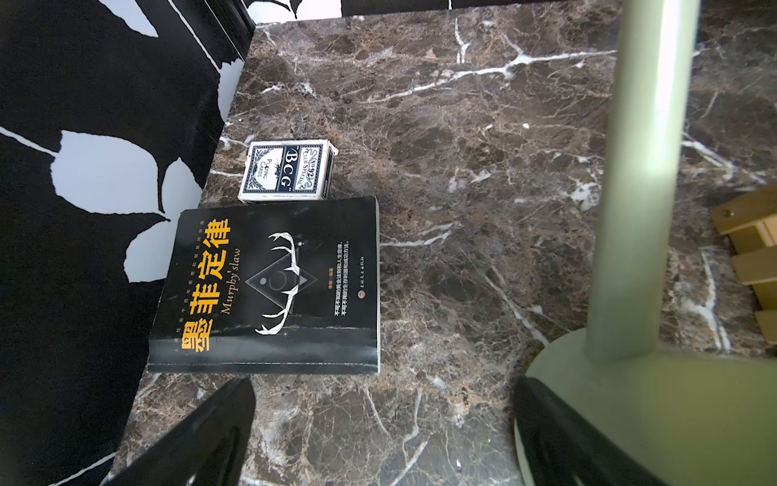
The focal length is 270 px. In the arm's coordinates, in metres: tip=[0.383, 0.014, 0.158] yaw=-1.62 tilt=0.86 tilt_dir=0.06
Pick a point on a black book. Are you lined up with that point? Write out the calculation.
Black book: at (269, 290)
Where the gripper would land if lowered straight down: (403, 368)
Gap right in the image ~ -0.119 m
Gap up in the image ~ 0.062 m
Image right, in the arm's axes = (cos(yaw), sin(yaw)) = (cos(-1.62), sin(-1.62)) = (-0.049, -0.999)
Image up, in the arm's axes = (-sin(yaw), cos(yaw)) = (0.999, -0.049)
Move = gap right * image right + gap up * image up = -0.119 * (-0.049, -0.999) + 0.062 * (0.999, -0.049) = (0.068, 0.116) m
Goal = tip + move = (0.383, 0.014) + (0.068, 0.116) = (0.451, 0.130) m
Distance to move = sqrt(0.068**2 + 0.116**2) = 0.134 m
Lined up (within 0.02 m)? 0.134 >= 0.02, so no
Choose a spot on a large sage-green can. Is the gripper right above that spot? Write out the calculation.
Large sage-green can: at (631, 209)
Where the gripper would land if lowered straight down: (403, 368)
Gap right in the image ~ 0.116 m
Gap up in the image ~ 0.069 m
Image right, in the arm's axes = (cos(yaw), sin(yaw)) = (cos(-1.62), sin(-1.62)) = (-0.049, -0.999)
Image up, in the arm's axes = (-sin(yaw), cos(yaw)) = (0.999, -0.049)
Move = gap right * image right + gap up * image up = 0.116 * (-0.049, -0.999) + 0.069 * (0.999, -0.049) = (0.063, -0.119) m
Goal = tip + move = (0.383, 0.014) + (0.063, -0.119) = (0.446, -0.105) m
Distance to move = sqrt(0.063**2 + (-0.119)**2) = 0.135 m
Lined up (within 0.02 m)? 0.135 >= 0.02, so no
